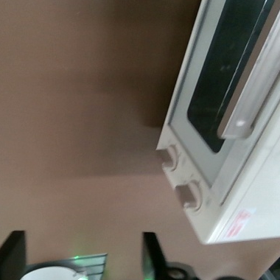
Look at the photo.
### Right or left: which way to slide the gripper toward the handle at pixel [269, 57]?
Right.

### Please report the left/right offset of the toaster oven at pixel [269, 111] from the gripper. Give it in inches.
Right by 5.8 in.

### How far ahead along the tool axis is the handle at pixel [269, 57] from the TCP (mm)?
77 mm.

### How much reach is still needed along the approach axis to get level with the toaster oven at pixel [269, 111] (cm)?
9.3 cm.

